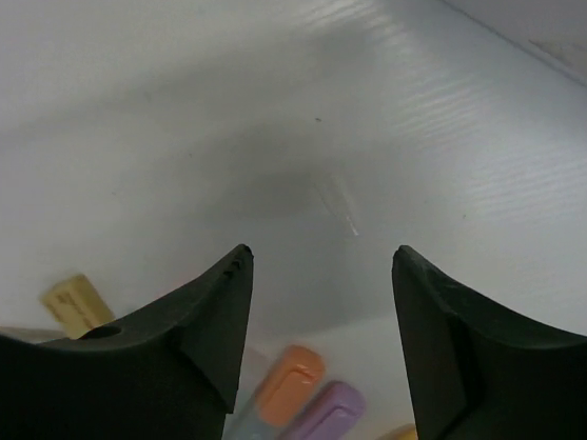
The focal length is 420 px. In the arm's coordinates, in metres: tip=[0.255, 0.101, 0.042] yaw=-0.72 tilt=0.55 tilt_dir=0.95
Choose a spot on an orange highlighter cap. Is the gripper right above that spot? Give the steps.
Orange highlighter cap: pixel (288, 386)
Spot straight below the gripper: (330, 204)
Gap right in the image: about -0.023 m
Gap up in the image: about -0.100 m
Image right, in the arm's axes = (cos(yaw), sin(yaw)) = (cos(-0.72), sin(-0.72)) = (0.752, -0.659)
Image up, in the arm's axes = (-sin(yaw), cos(yaw)) = (0.659, 0.752)
Move = gap right * image right + gap up * image up = -0.023 * (0.752, -0.659) + (-0.100) * (0.659, 0.752) = (-0.083, -0.060) m
Goal = tip + move = (0.255, 0.101) + (-0.083, -0.060) = (0.172, 0.041) m
Distance to move = sqrt((-0.083)^2 + (-0.060)^2) = 0.102 m
Lined up (within 0.02 m)? 0.102 >= 0.02, so no
